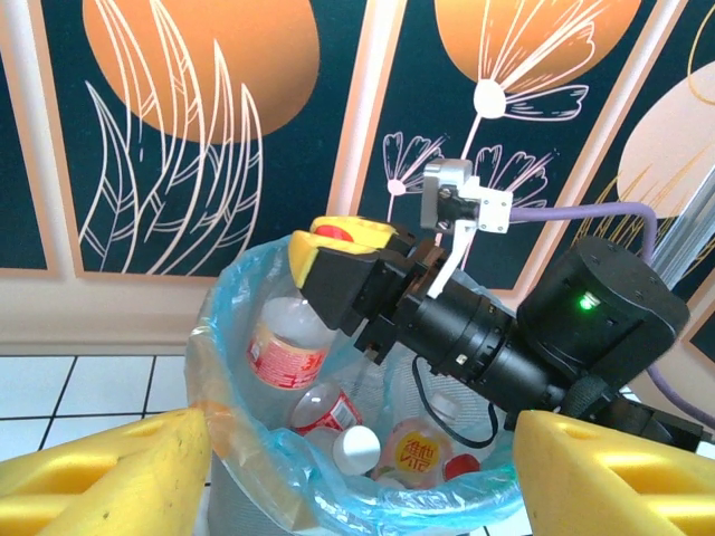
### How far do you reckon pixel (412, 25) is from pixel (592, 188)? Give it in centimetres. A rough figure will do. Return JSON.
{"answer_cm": 38}

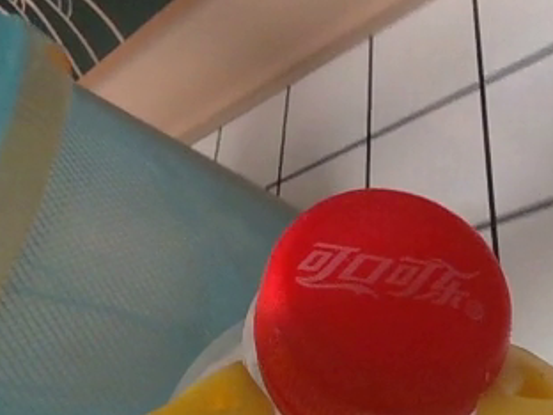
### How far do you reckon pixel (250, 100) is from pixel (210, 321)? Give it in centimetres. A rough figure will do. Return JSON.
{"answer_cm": 34}

